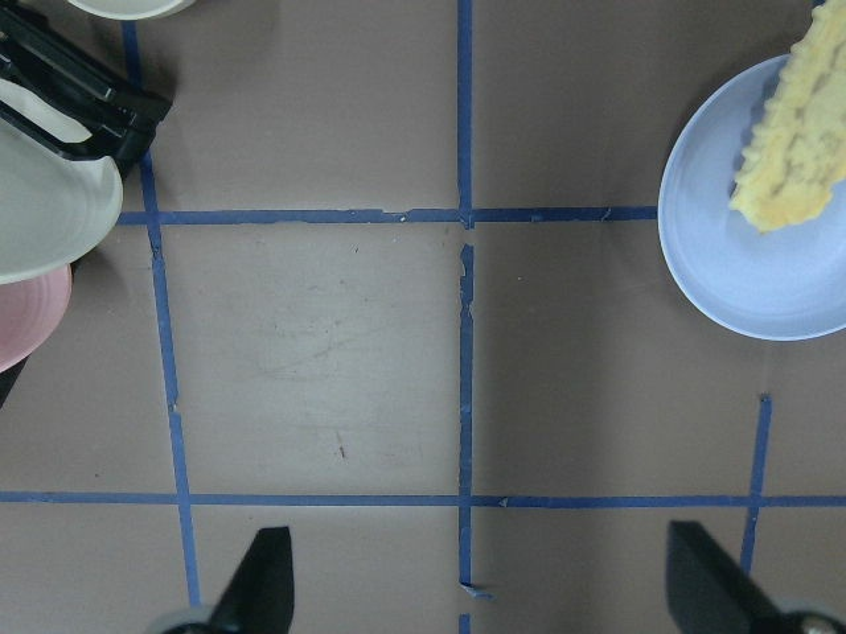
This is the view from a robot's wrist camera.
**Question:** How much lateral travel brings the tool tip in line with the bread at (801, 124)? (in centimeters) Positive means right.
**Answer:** 24.5

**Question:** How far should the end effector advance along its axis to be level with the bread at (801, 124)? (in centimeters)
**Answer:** 27.5

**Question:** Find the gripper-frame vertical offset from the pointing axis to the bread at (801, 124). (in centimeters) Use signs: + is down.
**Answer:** -16.3

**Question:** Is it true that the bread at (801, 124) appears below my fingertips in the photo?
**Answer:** no

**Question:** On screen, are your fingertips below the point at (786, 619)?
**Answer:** no

